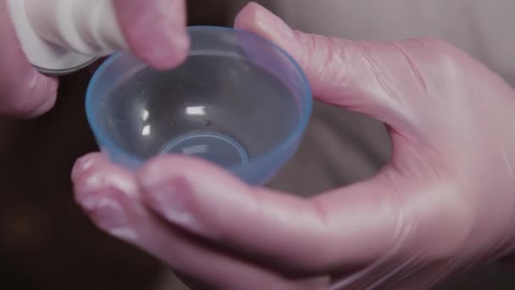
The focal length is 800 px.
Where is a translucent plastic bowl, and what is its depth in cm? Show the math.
Position in the image: (204, 106)
Opposite edges: (85, 108), (311, 103)
Span in the image = √((311 - 85)² + (108 - 103)²) = 226 px
Real span ≈ 8.6 cm
Depth = focal length × real span / span in the image = 800 × 8.6 / 226 = 30.4 cm
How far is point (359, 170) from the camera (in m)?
0.371
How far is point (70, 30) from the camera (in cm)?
27.4
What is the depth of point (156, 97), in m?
0.311
